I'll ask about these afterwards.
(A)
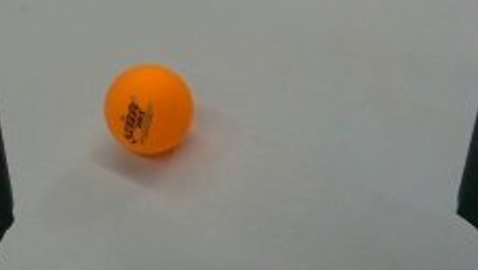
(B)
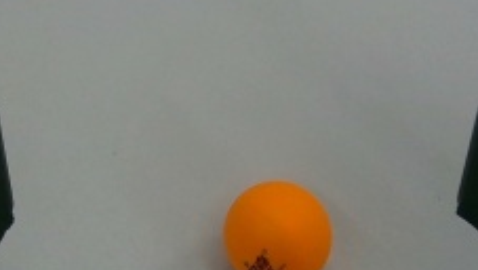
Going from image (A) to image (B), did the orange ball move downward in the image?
yes

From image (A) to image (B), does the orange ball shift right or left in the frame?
right

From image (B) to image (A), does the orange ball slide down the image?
no

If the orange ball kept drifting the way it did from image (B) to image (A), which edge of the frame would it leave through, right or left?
left

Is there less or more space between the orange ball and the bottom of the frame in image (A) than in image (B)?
more

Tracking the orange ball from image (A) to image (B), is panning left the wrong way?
yes

